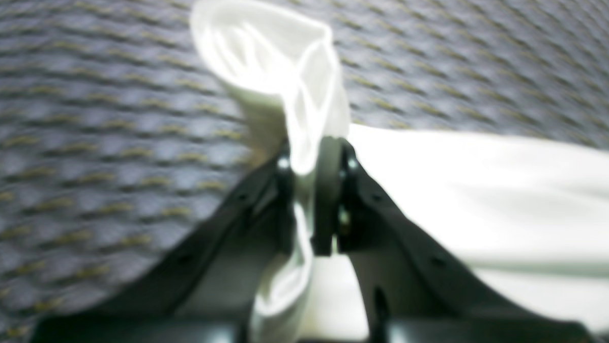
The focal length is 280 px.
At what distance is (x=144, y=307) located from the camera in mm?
51

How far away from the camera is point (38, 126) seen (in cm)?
19.8

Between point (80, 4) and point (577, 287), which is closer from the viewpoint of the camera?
point (577, 287)

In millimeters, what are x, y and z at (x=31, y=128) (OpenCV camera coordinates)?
(-193, -31, 197)

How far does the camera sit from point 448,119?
0.223 m

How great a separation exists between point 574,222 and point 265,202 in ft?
0.713

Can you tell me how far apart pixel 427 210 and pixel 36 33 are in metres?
0.325

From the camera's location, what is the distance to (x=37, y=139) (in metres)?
0.195

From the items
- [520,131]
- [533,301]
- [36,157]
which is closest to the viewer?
[533,301]

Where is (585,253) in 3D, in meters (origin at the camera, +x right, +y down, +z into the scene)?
(0.184, 0.054, 0.174)

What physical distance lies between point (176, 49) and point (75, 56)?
7.6 cm

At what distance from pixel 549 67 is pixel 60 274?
0.414 m

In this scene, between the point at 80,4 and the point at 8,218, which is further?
the point at 80,4

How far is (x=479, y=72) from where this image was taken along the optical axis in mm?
238

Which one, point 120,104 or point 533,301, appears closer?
point 533,301

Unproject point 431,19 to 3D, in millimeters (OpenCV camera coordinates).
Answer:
(117, -140, 251)

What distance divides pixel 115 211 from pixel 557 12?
0.426 m

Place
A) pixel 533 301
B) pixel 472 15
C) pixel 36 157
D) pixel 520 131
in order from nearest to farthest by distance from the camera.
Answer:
pixel 533 301 < pixel 36 157 < pixel 520 131 < pixel 472 15

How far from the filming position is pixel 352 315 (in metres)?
0.160

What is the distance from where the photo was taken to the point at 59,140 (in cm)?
19.6

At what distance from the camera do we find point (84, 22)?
0.225 metres

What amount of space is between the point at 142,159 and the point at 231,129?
0.065 m

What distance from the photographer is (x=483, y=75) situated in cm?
23.7
